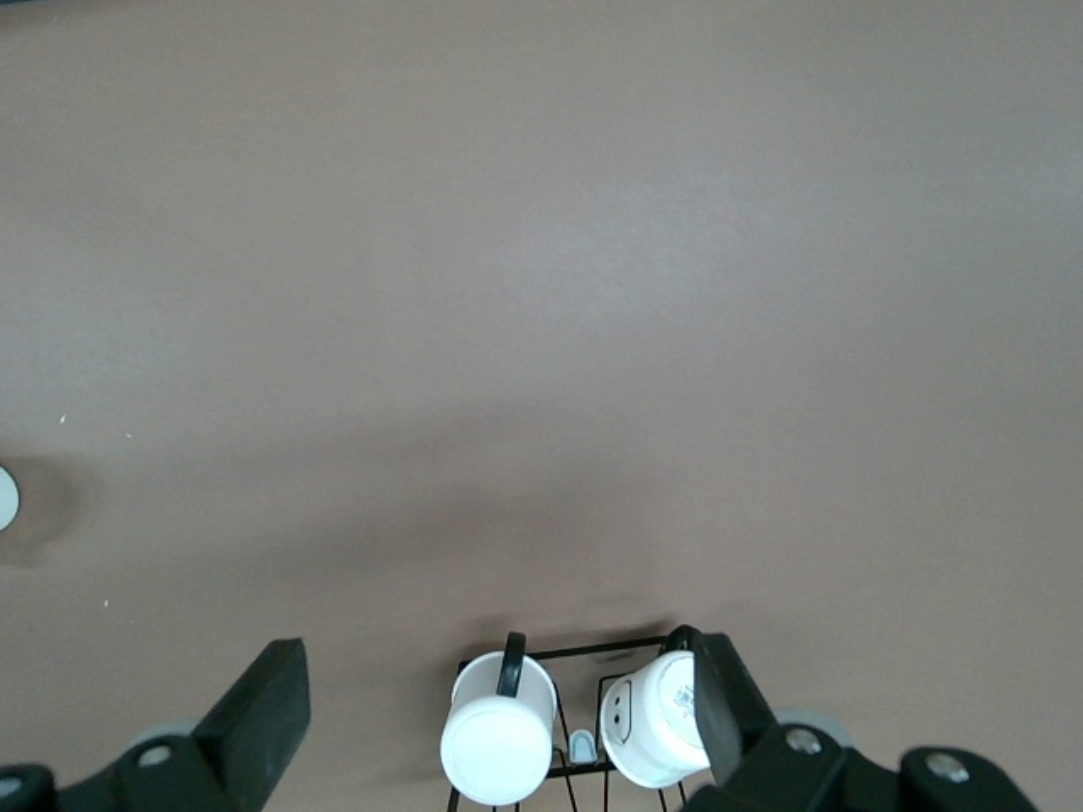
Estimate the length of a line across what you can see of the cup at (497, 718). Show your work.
Real size ≈ 8.2 cm
Opposite edges: (448, 714), (553, 724)
Size in pixels = √((553 - 448)² + (724 - 714)²) = 105 px
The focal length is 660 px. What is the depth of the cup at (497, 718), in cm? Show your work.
Distance = focal length × real size / size in pixels = 660 × 8.2 / 105 = 51.5 cm
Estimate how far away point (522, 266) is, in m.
0.604
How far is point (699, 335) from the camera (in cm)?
61.3
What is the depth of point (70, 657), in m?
0.654
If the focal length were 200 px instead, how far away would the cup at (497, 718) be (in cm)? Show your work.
Distance = focal length × real size / size in pixels = 200 × 8.2 / 105 = 15.6 cm
